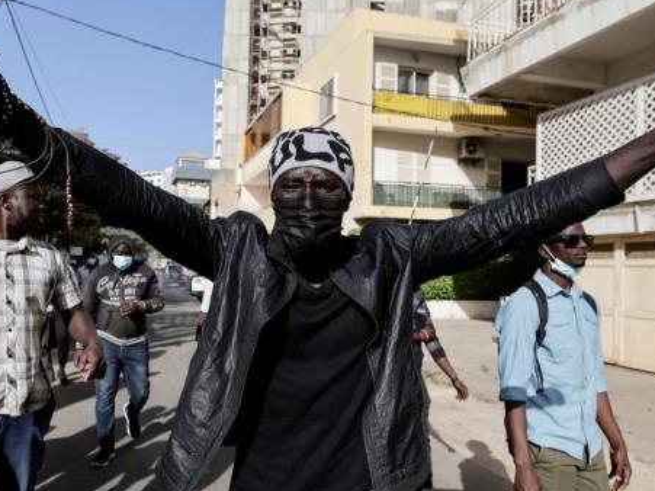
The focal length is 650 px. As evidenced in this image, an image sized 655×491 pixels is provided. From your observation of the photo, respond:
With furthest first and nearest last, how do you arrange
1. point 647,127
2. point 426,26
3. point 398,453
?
point 426,26 → point 647,127 → point 398,453

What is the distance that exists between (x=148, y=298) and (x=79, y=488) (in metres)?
1.80

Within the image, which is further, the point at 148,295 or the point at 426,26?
the point at 426,26

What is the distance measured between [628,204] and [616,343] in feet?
7.96

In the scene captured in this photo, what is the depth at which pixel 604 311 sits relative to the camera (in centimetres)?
1126

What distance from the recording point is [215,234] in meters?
1.89

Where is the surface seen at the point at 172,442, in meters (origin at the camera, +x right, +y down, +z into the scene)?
(-0.43, 0.55, 1.81)

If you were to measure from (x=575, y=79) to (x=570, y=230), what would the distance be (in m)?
11.3

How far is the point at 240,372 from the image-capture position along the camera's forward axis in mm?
1754

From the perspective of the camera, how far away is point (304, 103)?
29.2 metres

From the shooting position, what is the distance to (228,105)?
55.5m

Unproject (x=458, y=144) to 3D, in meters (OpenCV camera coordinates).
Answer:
(4.97, -3.83, 24.43)

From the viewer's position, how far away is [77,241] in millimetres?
28399

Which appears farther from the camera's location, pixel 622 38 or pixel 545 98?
pixel 545 98

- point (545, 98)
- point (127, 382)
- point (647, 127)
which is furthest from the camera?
point (545, 98)

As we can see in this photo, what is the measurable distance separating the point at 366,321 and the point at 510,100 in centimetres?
1477

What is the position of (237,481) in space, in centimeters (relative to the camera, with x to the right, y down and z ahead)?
(-26, 69, 190)

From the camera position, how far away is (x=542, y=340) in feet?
9.55

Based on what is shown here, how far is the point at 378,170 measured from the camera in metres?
23.8

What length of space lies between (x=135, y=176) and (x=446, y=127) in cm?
2285

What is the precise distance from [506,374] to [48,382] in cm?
219

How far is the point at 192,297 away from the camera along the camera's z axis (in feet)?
114
